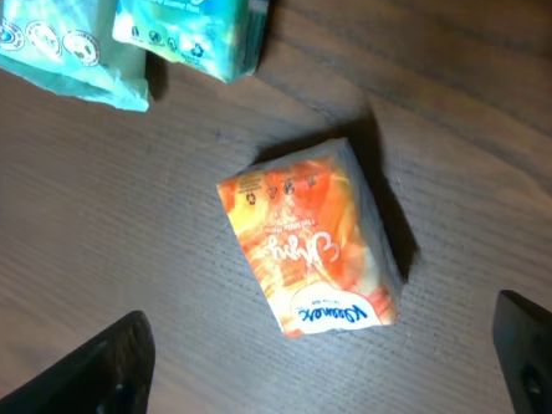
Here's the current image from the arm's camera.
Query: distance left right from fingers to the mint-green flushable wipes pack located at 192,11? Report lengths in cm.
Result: left by 4.1 cm
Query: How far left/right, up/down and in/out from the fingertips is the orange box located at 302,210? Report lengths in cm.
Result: left by 0.3 cm, then up by 0.3 cm, then forward by 5.8 cm
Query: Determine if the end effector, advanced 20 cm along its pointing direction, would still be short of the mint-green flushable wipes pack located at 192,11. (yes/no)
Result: no
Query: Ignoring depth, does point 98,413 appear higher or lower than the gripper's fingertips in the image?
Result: lower
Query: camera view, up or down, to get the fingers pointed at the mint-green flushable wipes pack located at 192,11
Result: up
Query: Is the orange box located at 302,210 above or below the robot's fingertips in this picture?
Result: above
